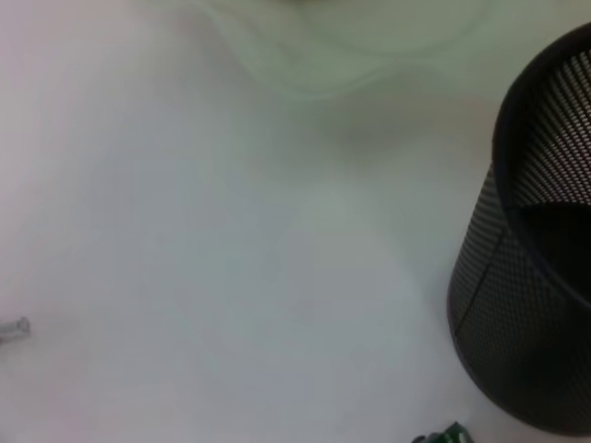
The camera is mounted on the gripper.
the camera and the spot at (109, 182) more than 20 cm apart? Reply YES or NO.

YES

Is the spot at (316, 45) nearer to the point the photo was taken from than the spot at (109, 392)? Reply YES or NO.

NO

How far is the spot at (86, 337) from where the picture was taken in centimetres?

23.9 cm

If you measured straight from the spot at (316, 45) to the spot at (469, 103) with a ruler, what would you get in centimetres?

6.9 cm

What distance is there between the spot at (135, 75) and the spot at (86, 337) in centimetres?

11.4 cm

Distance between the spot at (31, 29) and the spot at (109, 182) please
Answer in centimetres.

9.2 cm

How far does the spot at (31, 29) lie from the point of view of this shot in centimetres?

30.4 cm

